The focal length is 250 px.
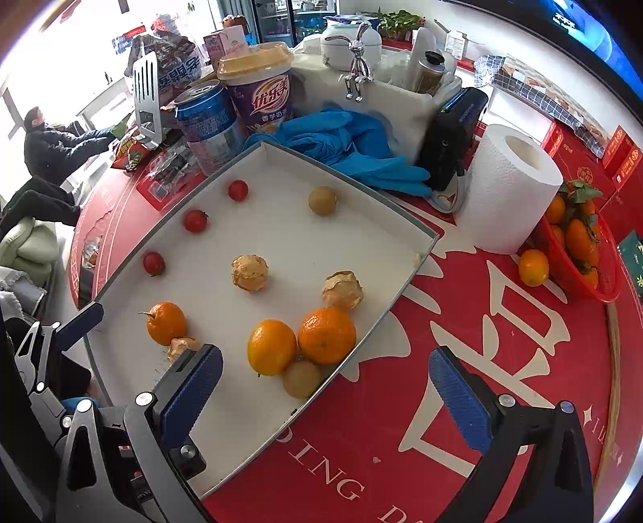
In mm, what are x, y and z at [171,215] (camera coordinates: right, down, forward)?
(-149, -58, 205)

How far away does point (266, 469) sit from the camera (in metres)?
0.138

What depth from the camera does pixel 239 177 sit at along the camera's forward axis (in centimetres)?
24.3

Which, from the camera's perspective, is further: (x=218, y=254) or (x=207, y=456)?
(x=218, y=254)

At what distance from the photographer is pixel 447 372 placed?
0.087 m

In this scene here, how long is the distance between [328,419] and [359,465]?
0.142ft

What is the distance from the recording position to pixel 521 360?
0.155m

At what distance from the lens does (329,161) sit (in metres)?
0.230

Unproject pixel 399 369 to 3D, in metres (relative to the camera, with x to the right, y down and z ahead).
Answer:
(0.055, 0.069, 0.166)

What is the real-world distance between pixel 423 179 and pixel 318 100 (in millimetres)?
142

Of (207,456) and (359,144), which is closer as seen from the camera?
(207,456)

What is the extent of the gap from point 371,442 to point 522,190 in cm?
21.2

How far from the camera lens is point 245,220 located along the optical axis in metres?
0.229

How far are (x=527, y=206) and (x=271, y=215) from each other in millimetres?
229

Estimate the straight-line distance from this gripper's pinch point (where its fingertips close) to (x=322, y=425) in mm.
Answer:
73

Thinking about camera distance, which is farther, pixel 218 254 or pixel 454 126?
pixel 218 254

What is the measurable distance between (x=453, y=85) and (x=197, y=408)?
1.116 feet

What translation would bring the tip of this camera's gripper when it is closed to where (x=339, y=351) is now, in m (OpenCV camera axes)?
(0.008, 0.011, 0.019)

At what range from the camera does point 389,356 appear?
171 mm

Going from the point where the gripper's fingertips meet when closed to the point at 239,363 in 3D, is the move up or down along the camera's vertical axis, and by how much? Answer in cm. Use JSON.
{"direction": "down", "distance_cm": 3.1}

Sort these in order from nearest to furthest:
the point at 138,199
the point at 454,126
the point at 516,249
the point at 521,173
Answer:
the point at 521,173 → the point at 454,126 → the point at 516,249 → the point at 138,199

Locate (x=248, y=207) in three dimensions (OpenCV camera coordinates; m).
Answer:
(-0.076, -0.068, 0.236)

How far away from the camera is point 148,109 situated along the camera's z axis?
0.690 ft

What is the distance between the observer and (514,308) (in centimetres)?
17.6

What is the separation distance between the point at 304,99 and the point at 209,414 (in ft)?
1.070

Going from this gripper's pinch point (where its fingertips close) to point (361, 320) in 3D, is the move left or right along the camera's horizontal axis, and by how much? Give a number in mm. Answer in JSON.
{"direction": "right", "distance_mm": 27}

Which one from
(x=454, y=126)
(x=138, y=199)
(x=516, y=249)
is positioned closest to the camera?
(x=454, y=126)
